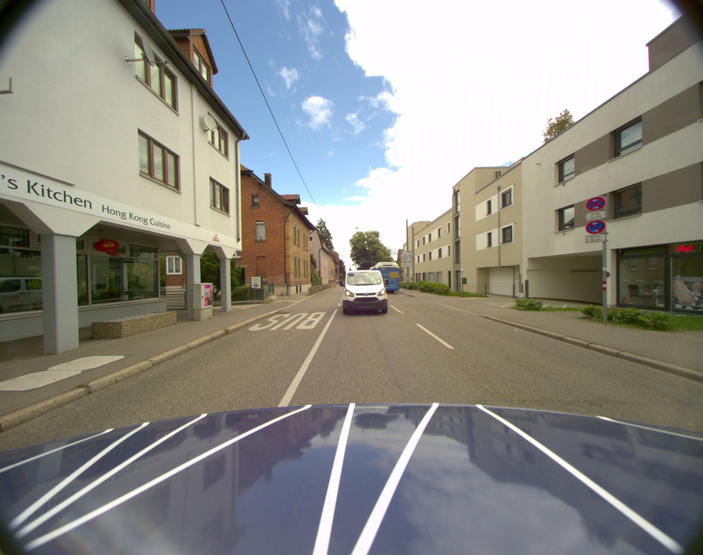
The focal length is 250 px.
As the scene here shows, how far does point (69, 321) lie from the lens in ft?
17.7

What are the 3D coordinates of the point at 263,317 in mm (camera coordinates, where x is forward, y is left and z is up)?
(10943, 3978, -1648)

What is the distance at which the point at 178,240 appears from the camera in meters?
8.62

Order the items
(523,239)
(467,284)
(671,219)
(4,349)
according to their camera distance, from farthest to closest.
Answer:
(467,284), (523,239), (671,219), (4,349)

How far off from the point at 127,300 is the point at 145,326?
379cm

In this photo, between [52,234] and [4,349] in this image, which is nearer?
[52,234]

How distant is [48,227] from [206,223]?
5.37 m

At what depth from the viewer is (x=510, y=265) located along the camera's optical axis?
1904cm

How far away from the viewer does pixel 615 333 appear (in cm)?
666

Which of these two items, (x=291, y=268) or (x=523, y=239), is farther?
(x=291, y=268)

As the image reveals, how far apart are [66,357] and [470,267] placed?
2743cm

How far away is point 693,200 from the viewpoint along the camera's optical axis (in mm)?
8653

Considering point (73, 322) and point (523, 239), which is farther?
point (523, 239)

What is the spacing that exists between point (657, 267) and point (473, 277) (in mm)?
13565

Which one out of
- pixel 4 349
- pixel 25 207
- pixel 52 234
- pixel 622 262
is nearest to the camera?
pixel 25 207

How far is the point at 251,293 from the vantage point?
17.6 meters

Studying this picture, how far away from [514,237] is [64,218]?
74.1ft

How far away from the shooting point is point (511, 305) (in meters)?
13.6

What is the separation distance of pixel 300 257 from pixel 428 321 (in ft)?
67.4

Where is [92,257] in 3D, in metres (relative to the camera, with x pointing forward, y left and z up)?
(8.33, 8.77, 0.77)

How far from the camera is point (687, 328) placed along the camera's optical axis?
6.84 metres

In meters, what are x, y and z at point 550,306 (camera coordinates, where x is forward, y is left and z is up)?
(13.47, -10.77, -1.44)

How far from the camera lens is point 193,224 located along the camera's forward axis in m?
9.42
